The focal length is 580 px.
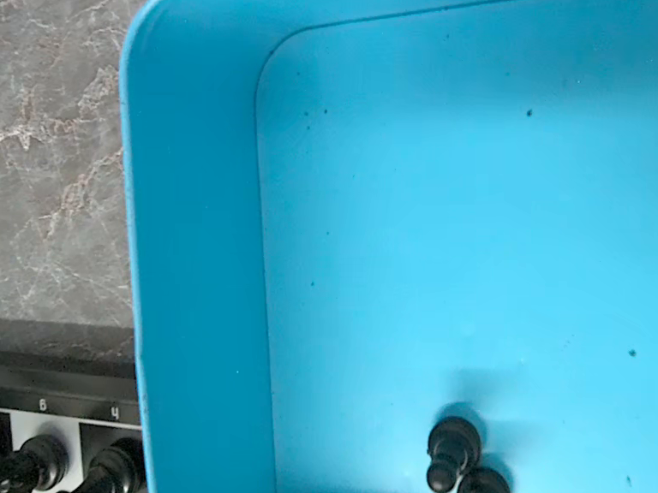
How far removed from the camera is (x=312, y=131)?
180 millimetres

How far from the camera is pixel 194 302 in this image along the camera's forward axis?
0.159 metres

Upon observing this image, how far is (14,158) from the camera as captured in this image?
23.7 cm

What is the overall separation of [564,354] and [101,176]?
0.169 m

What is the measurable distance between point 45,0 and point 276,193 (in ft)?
0.375

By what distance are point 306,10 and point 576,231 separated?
9.2 centimetres

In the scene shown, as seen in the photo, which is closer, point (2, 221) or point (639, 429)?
point (639, 429)

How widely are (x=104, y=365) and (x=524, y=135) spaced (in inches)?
6.68

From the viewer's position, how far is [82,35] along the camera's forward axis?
0.216 meters

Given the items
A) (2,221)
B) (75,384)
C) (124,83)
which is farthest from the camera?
(2,221)

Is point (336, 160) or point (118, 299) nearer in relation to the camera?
point (336, 160)

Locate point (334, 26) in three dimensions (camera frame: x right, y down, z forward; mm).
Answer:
(3, -62, 172)

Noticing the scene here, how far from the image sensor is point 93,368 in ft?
0.746

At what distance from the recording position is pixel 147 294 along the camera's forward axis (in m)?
0.143

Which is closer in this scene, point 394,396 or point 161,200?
point 161,200

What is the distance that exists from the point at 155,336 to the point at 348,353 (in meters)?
0.062

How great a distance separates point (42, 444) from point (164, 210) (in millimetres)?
117

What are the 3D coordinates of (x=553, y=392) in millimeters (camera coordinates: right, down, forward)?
(64, 39, 158)

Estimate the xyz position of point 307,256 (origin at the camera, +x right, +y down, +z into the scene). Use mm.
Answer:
(-6, 3, 186)

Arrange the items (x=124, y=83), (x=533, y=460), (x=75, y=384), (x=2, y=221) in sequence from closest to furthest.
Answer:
(x=124, y=83)
(x=533, y=460)
(x=75, y=384)
(x=2, y=221)

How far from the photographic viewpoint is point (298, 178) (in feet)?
0.602

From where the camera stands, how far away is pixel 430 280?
0.169m

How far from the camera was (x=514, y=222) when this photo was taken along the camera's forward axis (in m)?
0.156
